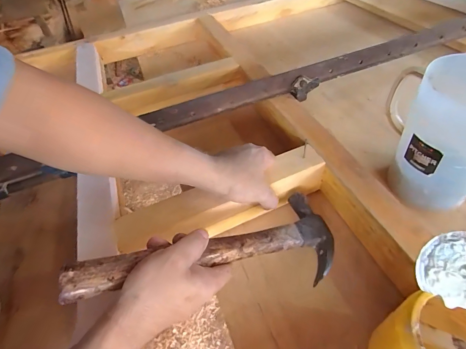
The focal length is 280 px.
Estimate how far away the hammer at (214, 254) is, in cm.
35.0
